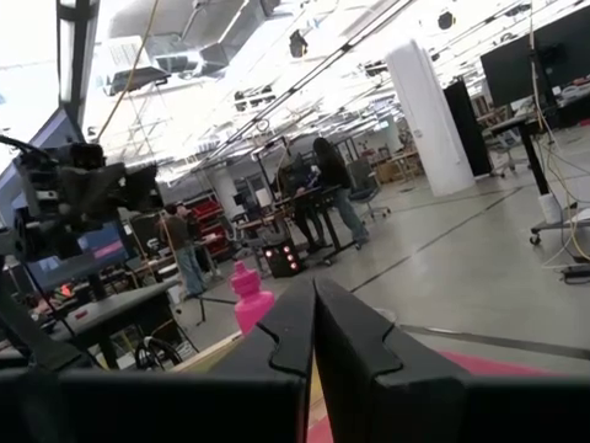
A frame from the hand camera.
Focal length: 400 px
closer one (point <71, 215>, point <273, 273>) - point <71, 215>
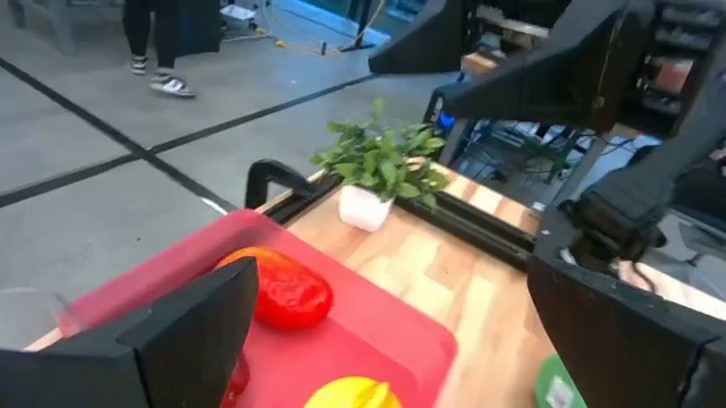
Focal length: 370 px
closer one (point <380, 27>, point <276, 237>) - point <276, 237>
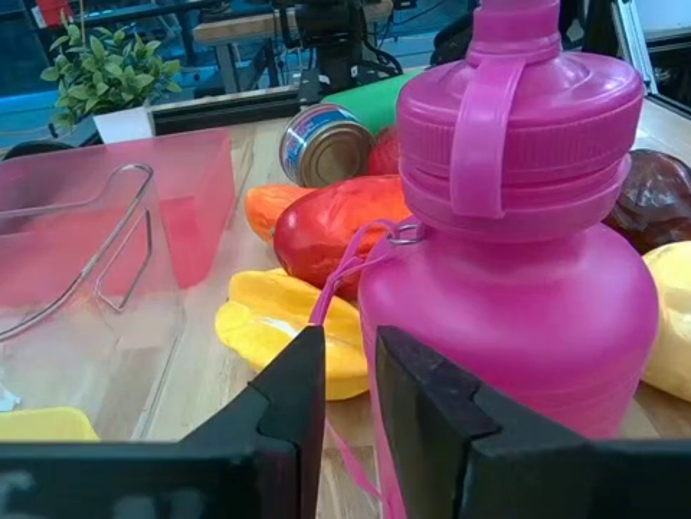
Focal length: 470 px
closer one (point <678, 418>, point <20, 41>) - point <678, 418>
